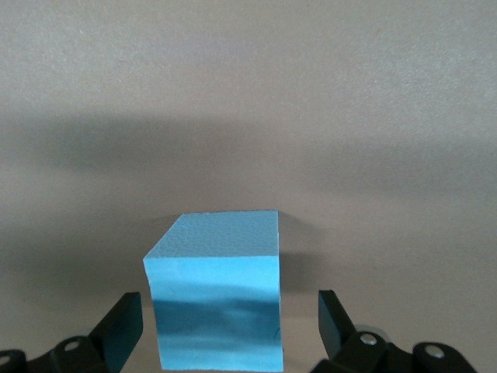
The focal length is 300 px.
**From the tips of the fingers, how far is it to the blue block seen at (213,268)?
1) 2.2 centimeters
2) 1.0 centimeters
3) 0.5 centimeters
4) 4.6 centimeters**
4

